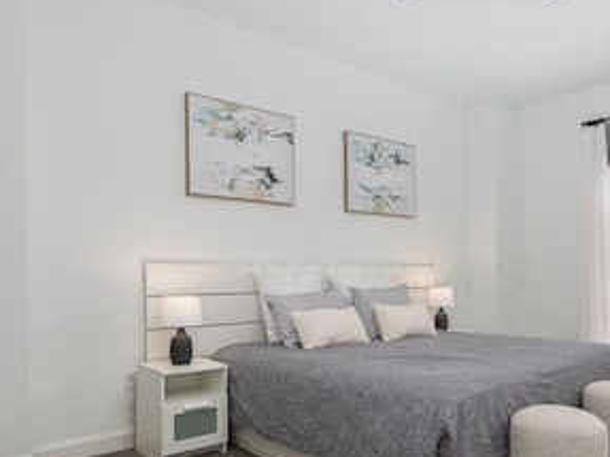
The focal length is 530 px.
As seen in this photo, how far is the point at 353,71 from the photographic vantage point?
16.0ft

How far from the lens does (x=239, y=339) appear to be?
13.0 ft

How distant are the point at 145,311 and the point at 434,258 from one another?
289 centimetres

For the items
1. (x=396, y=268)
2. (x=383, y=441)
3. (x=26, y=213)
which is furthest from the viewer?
(x=396, y=268)

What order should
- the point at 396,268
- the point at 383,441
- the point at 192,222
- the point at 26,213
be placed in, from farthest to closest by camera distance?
1. the point at 396,268
2. the point at 192,222
3. the point at 26,213
4. the point at 383,441

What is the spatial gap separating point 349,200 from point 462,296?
1.78 meters

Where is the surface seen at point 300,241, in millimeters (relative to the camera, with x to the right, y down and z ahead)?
(2, 121, 4402)

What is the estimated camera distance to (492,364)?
2.72m

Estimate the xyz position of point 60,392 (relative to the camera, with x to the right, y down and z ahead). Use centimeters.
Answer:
(-140, 98, 335)

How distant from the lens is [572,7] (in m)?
3.54

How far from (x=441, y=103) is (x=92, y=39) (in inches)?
130

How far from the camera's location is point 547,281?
517 centimetres

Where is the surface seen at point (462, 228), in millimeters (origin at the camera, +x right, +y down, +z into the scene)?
(1727, 11, 5593)

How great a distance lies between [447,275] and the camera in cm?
542

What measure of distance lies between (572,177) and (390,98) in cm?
199

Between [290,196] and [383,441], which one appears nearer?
[383,441]

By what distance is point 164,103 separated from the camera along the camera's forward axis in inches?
153

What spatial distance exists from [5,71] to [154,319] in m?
1.60

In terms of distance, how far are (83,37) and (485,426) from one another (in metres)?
3.26

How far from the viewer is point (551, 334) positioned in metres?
5.03

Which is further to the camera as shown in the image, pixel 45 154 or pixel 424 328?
pixel 424 328

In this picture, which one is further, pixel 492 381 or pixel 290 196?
pixel 290 196

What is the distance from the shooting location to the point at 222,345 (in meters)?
3.86
